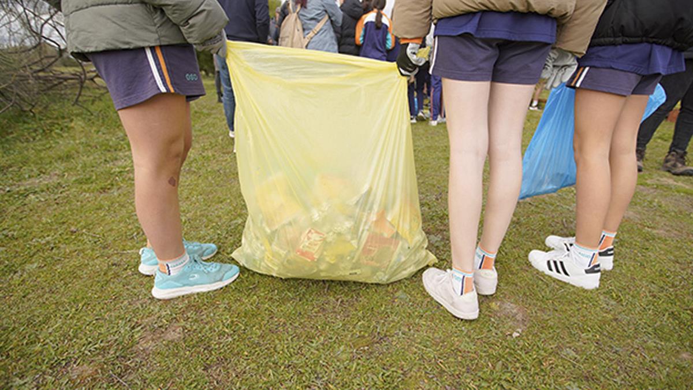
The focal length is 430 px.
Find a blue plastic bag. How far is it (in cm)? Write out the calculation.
Pixel: (558, 144)
Endpoints: (520, 190), (659, 85)
Span in pixels = √((659 - 520)² + (190 - 85)²) = 174 px
Actual span ≈ 63.3 cm
Distance from the camera = focal length × actual span / span in pixels = 430 × 63.3 / 174 = 156.4 cm
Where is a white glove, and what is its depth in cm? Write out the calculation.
Pixel: (558, 67)
Endpoints: (546, 88), (568, 51)
Span in pixels = √((568 - 546)² + (88 - 51)²) = 43 px
Actual span ≈ 11.8 cm
Distance from the camera = focal length × actual span / span in pixels = 430 × 11.8 / 43 = 118.0 cm
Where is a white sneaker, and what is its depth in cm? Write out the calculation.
Pixel: (565, 268)
Endpoints: (529, 255), (599, 281)
Span in pixels = √((599 - 529)² + (281 - 255)²) = 75 px
Actual span ≈ 23.2 cm
Distance from the camera = focal length × actual span / span in pixels = 430 × 23.2 / 75 = 133.0 cm
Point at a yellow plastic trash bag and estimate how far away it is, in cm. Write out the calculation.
Pixel: (325, 165)
Endpoints: (285, 48), (368, 282)
Span in pixels = √((368 - 285)² + (282 - 48)²) = 248 px
Actual span ≈ 69.5 cm
Distance from the camera = focal length × actual span / span in pixels = 430 × 69.5 / 248 = 120.5 cm
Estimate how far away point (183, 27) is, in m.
1.006
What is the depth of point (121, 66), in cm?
100.4
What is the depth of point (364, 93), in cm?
121.0
